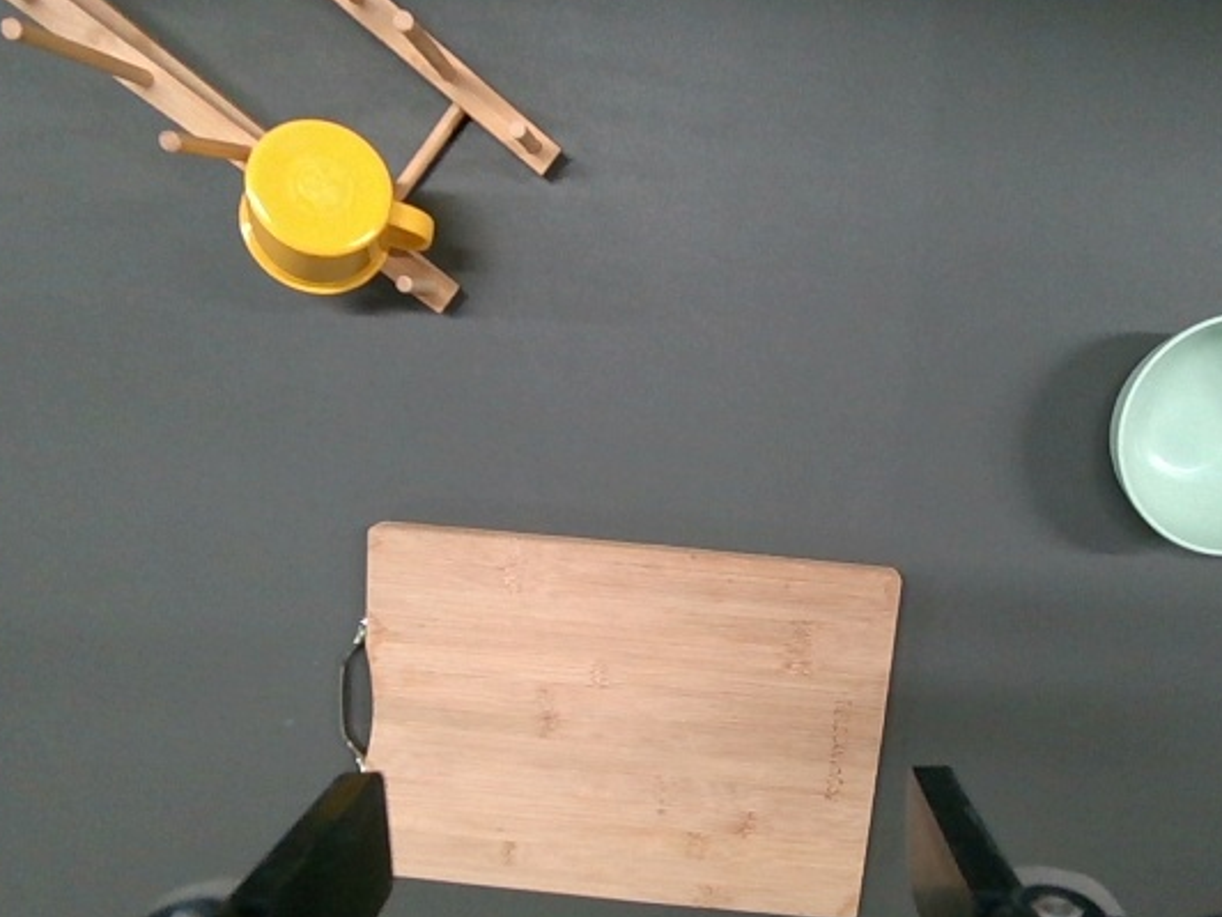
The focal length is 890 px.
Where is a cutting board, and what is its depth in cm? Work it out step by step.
Pixel: (637, 722)
Edge pixels: (374, 697), (879, 745)
Size in pixels = sqrt((879 - 374)^2 + (745 - 697)^2) = 507 px
Physical size: about 32.5 cm
Depth = focal length * physical size / size in pixels = 890 * 32.5 / 507 = 57.1 cm
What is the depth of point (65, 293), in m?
0.545
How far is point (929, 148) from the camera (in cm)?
51.9
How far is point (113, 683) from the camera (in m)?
0.585
